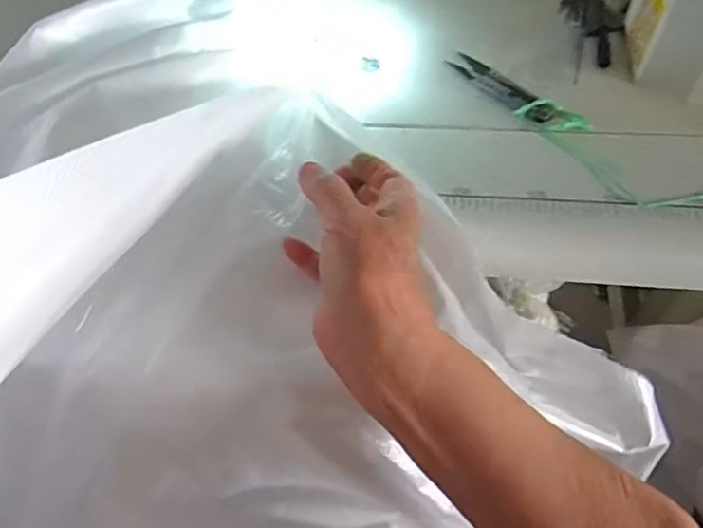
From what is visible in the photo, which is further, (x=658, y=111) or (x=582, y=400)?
(x=658, y=111)

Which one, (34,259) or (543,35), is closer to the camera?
(34,259)

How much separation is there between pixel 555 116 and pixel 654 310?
580mm

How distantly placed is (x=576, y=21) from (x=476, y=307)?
28.1cm

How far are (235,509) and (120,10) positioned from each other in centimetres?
37.8

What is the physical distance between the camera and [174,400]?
1.116ft

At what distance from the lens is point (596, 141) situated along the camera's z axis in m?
0.440

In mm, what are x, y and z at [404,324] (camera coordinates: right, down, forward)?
(23, 27, 269)

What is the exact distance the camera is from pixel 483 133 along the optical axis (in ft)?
1.466

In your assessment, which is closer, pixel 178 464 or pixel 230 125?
pixel 230 125

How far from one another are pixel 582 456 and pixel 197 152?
0.813 ft

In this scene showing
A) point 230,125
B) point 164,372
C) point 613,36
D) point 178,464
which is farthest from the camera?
point 613,36

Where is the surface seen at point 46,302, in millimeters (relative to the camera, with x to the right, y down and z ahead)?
(-133, 17, 259)

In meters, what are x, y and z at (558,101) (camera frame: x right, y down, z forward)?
(0.152, -0.120, 0.456)

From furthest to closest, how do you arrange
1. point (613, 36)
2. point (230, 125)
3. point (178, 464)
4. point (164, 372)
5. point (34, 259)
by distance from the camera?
point (613, 36), point (178, 464), point (230, 125), point (164, 372), point (34, 259)

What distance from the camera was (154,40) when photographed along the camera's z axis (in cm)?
41.7

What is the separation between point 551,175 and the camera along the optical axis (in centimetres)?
42.4

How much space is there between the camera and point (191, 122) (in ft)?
1.094

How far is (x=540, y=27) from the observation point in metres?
0.512

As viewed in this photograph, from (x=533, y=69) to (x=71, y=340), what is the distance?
0.387 metres

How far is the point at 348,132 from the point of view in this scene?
43.1 centimetres

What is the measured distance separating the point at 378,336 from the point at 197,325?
0.392 feet

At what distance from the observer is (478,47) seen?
502mm
